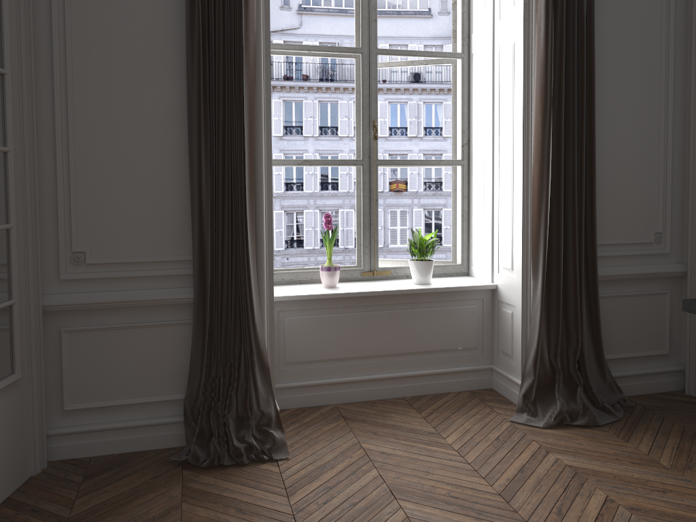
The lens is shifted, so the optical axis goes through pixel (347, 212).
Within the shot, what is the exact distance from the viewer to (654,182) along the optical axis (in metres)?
3.79

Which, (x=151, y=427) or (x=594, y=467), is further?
(x=151, y=427)

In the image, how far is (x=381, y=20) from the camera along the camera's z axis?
22.7 ft

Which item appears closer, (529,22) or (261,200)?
(261,200)

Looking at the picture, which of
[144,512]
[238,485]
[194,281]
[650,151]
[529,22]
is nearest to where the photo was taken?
[144,512]

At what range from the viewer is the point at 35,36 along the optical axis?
2869mm

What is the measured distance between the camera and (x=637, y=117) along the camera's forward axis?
3733 mm

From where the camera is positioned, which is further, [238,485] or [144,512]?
[238,485]

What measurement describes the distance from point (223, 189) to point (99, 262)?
2.31ft

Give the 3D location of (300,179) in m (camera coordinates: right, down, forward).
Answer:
(-0.54, -0.38, 6.82)

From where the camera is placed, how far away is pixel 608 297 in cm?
372

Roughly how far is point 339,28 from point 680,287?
14.8ft

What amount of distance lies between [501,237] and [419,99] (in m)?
3.50

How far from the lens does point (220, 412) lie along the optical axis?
9.75ft

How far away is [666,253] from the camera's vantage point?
3835 mm

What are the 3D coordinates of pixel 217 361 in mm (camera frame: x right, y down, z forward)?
(-659, 754, 3028)

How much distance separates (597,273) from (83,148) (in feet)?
9.55

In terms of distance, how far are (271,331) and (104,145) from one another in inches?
50.2

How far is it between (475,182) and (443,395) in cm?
142

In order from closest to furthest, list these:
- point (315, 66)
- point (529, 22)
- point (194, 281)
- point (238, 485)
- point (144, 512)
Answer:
point (144, 512) → point (238, 485) → point (194, 281) → point (529, 22) → point (315, 66)

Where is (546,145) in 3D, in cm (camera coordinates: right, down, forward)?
(113, -38, 342)

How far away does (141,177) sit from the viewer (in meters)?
3.02

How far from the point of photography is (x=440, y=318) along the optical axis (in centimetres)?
384
